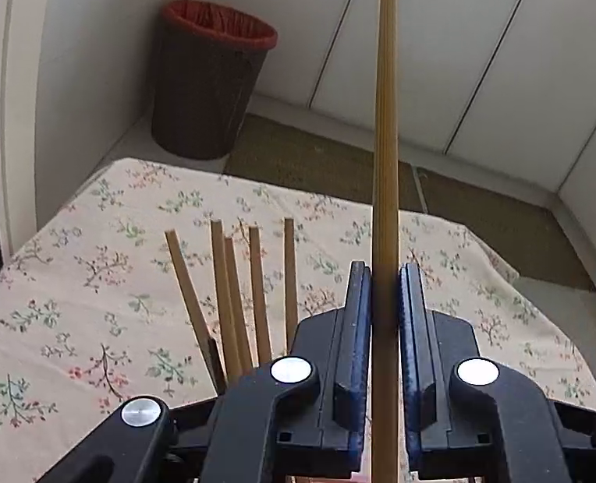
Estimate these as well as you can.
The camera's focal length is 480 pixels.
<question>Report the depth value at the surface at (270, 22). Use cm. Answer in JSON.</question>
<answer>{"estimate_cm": 111.0}</answer>
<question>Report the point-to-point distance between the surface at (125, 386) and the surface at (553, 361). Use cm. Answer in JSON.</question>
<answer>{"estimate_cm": 43.8}</answer>
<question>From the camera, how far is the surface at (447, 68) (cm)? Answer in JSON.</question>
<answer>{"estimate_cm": 113.6}</answer>
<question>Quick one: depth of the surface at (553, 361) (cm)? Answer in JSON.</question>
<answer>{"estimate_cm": 48.2}</answer>
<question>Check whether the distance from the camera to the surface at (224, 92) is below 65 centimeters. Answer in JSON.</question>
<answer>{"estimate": false}</answer>
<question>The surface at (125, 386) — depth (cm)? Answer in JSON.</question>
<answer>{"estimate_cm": 33.5}</answer>
